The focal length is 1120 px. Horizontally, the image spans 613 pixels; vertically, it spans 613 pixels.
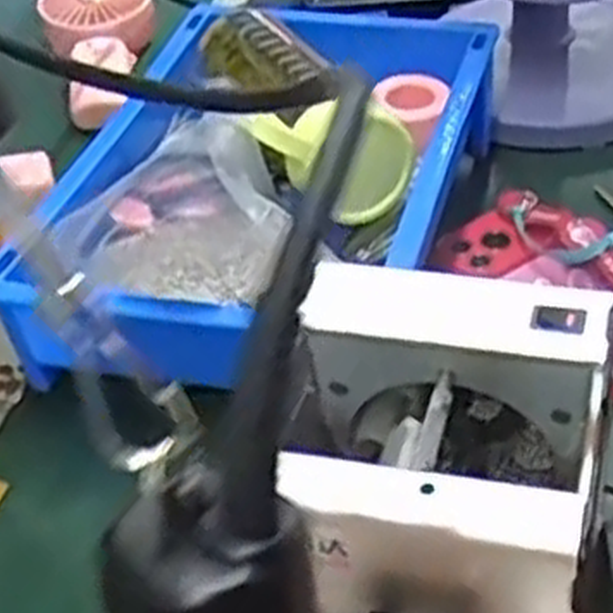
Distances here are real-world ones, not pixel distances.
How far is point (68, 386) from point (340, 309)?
0.242 metres

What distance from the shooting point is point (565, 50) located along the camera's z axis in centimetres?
78.3

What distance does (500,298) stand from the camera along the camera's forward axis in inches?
16.82

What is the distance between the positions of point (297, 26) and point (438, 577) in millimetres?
441

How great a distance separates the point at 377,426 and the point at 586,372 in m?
0.099

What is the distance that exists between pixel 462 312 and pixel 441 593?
10.5cm

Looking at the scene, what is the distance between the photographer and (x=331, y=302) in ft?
1.431

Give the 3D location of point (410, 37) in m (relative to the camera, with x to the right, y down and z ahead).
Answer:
(0.067, -0.173, 0.710)

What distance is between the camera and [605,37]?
2.624ft

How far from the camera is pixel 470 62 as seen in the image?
700mm

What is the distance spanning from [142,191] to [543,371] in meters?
0.316

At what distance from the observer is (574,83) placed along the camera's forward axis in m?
0.759

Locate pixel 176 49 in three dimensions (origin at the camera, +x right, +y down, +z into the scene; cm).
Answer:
(-8.3, -16.7, 74.0)

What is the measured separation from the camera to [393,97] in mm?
697

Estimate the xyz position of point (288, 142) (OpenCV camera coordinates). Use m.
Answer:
(-0.009, -0.087, 0.598)

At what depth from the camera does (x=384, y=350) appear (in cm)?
42.5

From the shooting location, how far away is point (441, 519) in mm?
362
